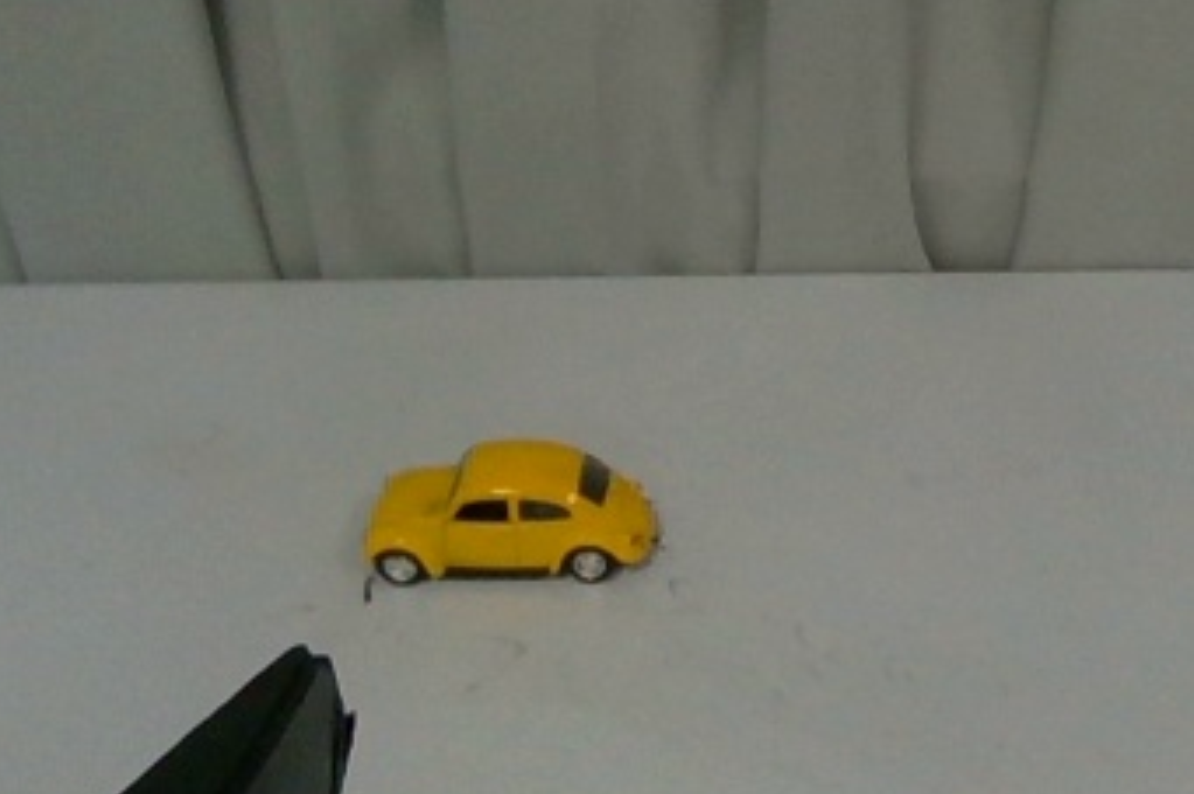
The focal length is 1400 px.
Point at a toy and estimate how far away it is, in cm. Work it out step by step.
Location: (530, 505)
Endpoints: (372, 515), (652, 510)
Apparent size = sqrt((652 - 372)**2 + (515 - 510)**2) = 280 px
Real size ~ 9.7 cm
Depth = focal length * real size / apparent size = 1400 * 9.7 / 280 = 48.5 cm
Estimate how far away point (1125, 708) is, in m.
0.44
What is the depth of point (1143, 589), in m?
0.49
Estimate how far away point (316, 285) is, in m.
0.69
